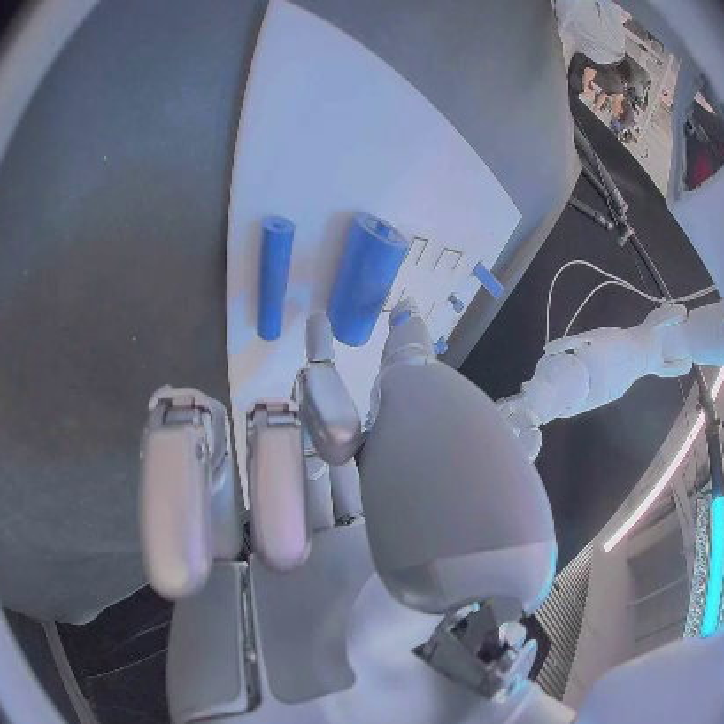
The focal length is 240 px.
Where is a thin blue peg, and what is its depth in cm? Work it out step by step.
Position in the image: (275, 275)
Edges: (270, 340), (279, 217)
Span in pixels = sqrt((279 - 270)**2 + (340 - 217)**2) = 123 px
Physical span ~ 5.0 cm
Distance = focal length * physical span / span in pixels = 240 * 5.0 / 123 = 9.8 cm
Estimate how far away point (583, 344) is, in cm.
32.7
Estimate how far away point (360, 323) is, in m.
0.140
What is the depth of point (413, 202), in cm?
14.4
